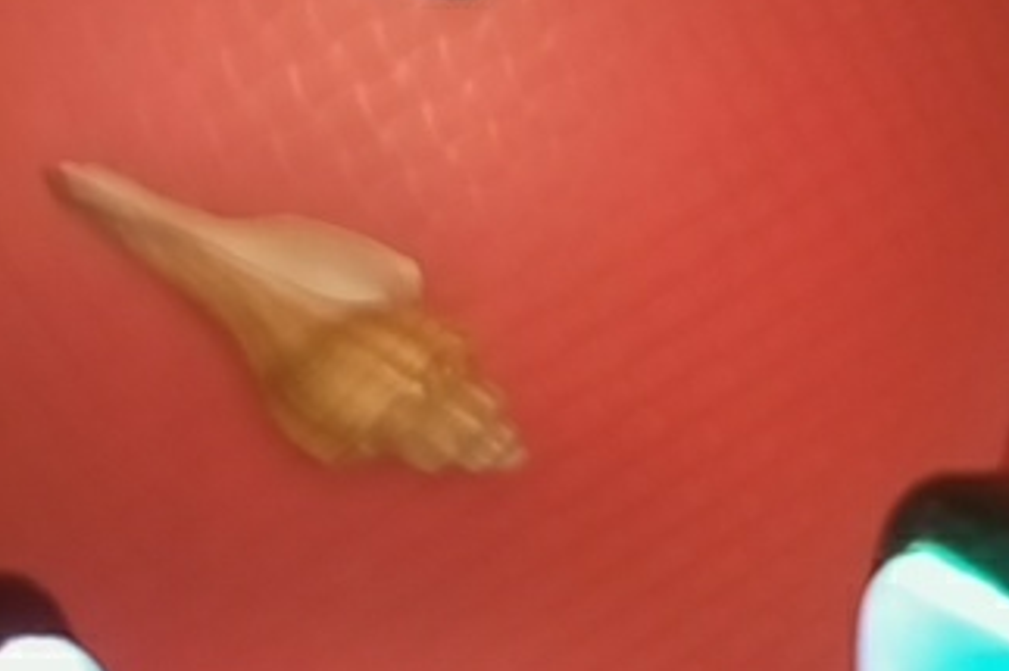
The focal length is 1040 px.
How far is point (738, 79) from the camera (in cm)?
18.8
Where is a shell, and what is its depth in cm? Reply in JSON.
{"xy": [363, 376], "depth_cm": 14.8}
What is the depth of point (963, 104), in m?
0.20
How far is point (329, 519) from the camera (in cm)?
18.1
